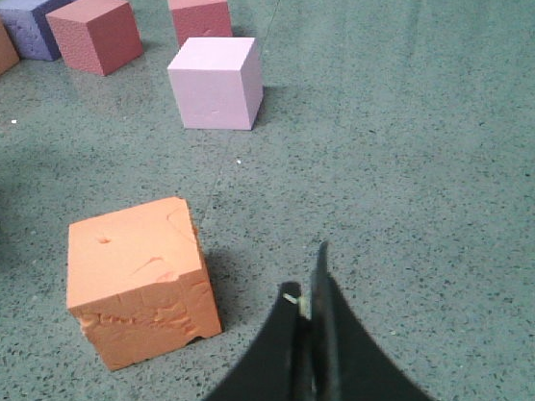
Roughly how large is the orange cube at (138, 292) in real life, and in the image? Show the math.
True size ~ 8.3 cm
Edge pixels: (116, 211), (156, 356)
Size in pixels = sqrt((156 - 116)**2 + (356 - 211)**2) = 150 px
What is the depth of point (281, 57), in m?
0.53
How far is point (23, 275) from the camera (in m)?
0.32
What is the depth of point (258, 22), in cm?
60.3
